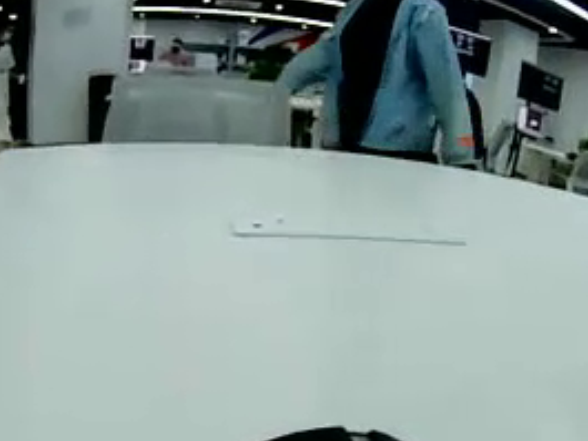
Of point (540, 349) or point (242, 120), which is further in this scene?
point (242, 120)

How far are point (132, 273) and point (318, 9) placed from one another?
6.736m

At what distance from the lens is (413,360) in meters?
0.297

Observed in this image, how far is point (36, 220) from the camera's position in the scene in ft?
1.569

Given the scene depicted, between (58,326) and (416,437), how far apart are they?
240mm

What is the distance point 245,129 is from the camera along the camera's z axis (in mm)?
1213

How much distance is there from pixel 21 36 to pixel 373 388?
6386 millimetres

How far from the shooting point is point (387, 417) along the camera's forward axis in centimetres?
23.8

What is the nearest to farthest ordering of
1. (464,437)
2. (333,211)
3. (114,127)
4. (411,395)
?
1. (464,437)
2. (411,395)
3. (333,211)
4. (114,127)

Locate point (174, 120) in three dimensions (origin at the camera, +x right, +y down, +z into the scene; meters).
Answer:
(-0.310, -0.269, 1.192)

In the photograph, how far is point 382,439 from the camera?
0.391ft

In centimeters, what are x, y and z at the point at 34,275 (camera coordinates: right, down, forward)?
(-21.9, 3.8, 35.3)

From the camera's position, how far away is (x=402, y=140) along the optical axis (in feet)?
4.318

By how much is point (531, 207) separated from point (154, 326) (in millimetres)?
794

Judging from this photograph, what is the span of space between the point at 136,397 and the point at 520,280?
408 mm

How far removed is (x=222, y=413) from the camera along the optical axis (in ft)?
0.753

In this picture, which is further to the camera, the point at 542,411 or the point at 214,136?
the point at 214,136

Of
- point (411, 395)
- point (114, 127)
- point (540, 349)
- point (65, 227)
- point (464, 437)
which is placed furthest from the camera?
point (114, 127)

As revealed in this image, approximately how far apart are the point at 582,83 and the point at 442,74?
6.460 meters

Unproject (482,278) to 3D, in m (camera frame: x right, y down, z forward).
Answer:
(0.195, 0.054, 0.457)

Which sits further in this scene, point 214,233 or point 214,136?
point 214,136

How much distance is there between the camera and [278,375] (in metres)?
0.267

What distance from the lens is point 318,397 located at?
0.820 feet
